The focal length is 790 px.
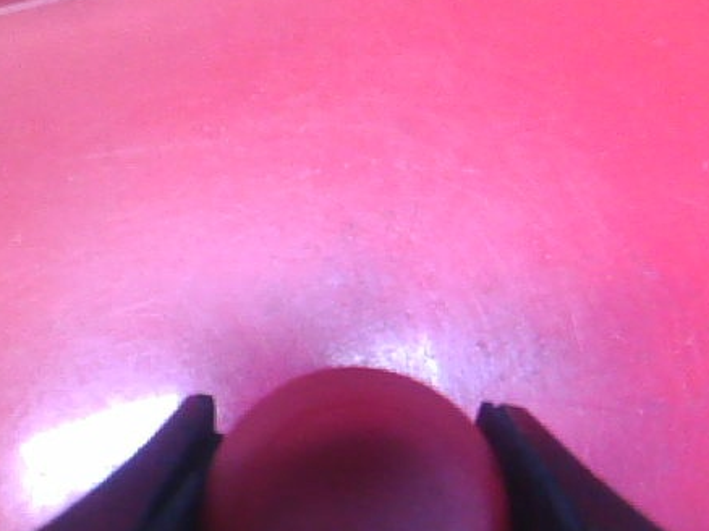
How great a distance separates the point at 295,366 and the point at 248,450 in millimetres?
74

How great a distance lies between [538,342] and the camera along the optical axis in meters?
0.18

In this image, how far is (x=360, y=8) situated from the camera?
0.19m

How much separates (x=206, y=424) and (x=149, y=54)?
10.6 centimetres

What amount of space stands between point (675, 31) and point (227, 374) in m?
0.14

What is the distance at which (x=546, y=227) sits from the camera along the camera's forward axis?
0.611ft

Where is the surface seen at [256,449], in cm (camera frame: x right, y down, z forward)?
(-1.2, 2.3, 10.1)

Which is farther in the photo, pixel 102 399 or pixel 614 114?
pixel 614 114

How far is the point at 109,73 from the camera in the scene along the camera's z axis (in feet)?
0.61

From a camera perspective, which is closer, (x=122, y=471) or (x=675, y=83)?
(x=122, y=471)

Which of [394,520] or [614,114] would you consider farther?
[614,114]

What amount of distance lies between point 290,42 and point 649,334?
0.11m

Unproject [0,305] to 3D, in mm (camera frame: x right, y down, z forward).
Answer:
(-77, 9, 173)

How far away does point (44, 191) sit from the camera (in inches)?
7.03

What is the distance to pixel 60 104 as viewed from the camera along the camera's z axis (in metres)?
0.18

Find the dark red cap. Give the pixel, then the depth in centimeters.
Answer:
(355, 528), 9.6 centimeters

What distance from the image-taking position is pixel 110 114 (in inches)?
7.20

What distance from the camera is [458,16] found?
0.19 meters

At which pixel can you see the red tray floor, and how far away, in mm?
(326, 167), 185 mm
